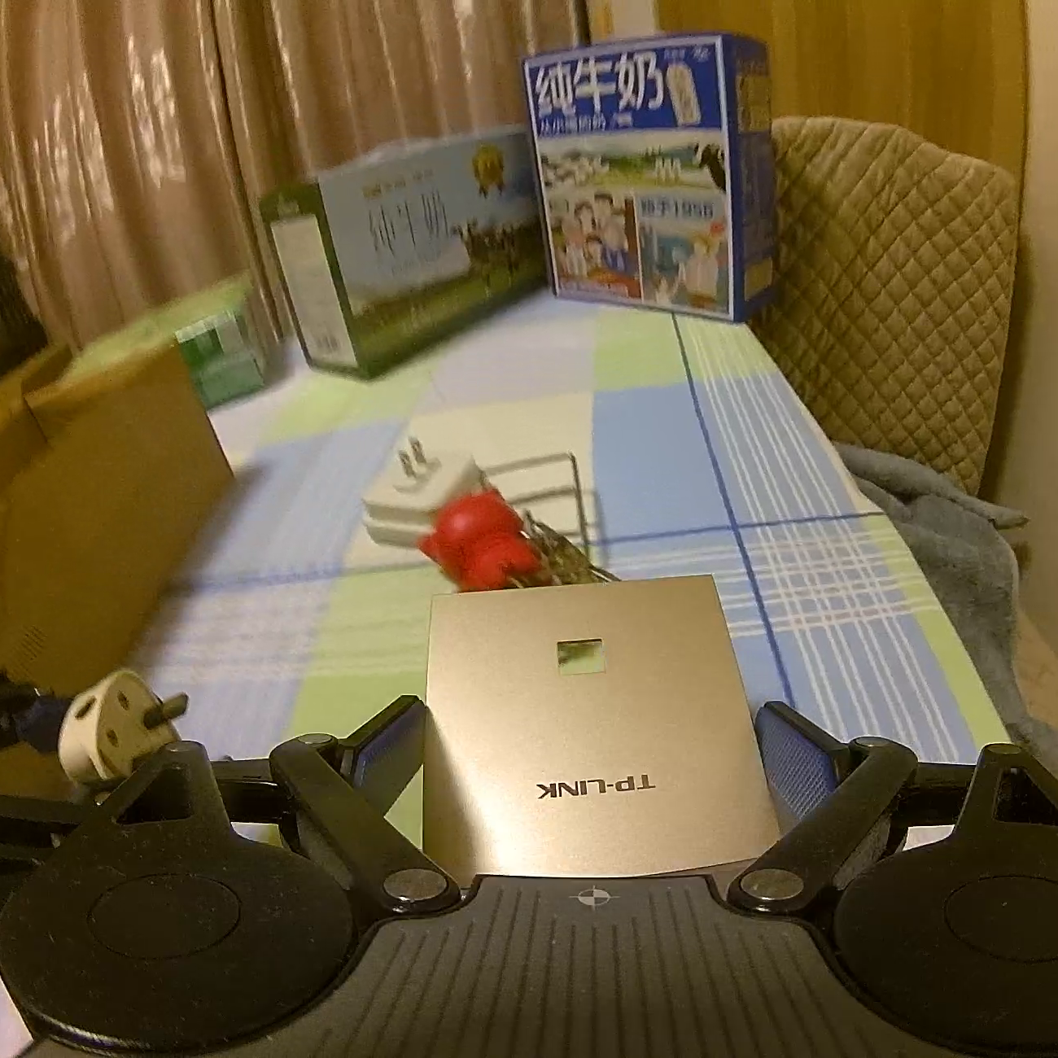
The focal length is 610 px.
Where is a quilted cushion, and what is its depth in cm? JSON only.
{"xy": [885, 321], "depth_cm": 62.7}
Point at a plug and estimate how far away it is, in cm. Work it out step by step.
Pixel: (406, 497)
Endpoints: (367, 532), (458, 452)
Apparent size = sqrt((458 - 367)^2 + (532 - 452)^2) = 121 px
Actual size: about 7.1 cm
Depth = focal length * actual size / apparent size = 610 * 7.1 / 121 = 35.8 cm
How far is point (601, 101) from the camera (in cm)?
44.6
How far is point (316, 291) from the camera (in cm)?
48.4
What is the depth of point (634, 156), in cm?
47.1
